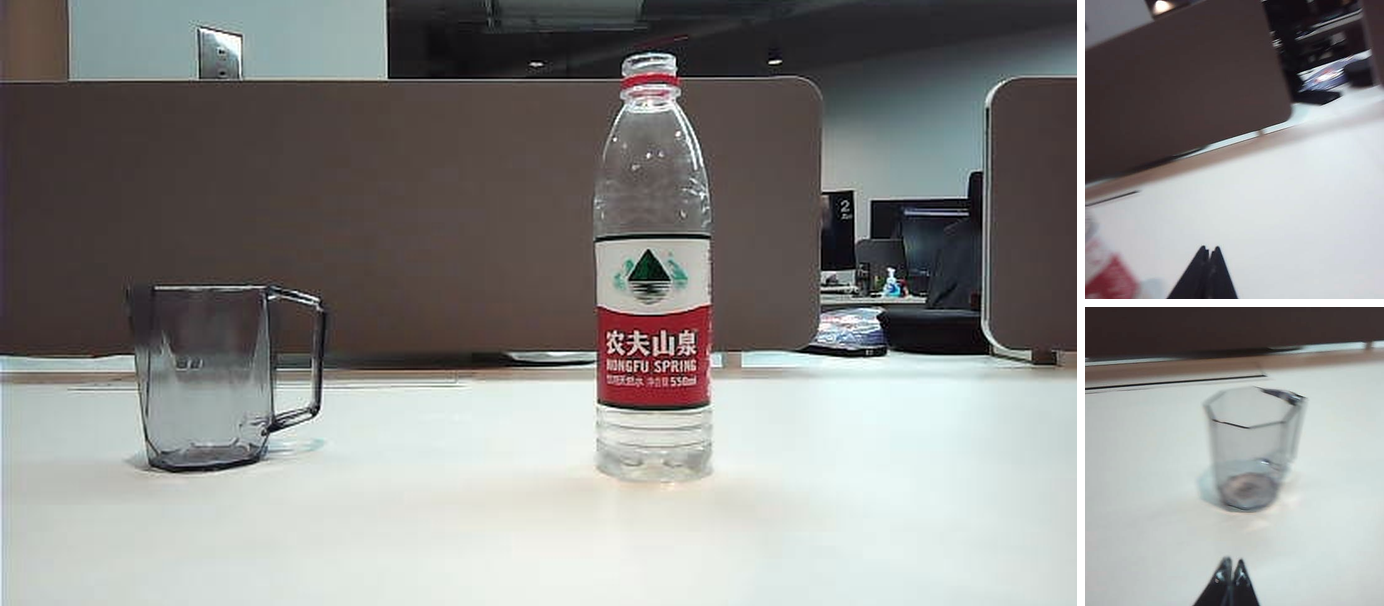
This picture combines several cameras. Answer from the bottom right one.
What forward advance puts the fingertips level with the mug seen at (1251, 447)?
14.6 centimetres
